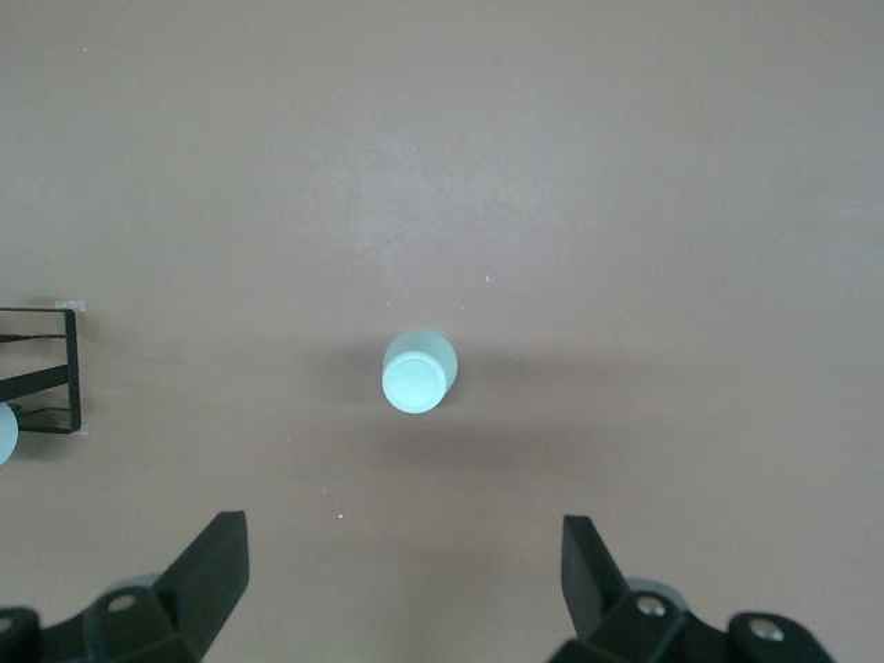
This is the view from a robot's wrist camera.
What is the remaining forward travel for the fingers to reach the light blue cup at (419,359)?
0.308 m.
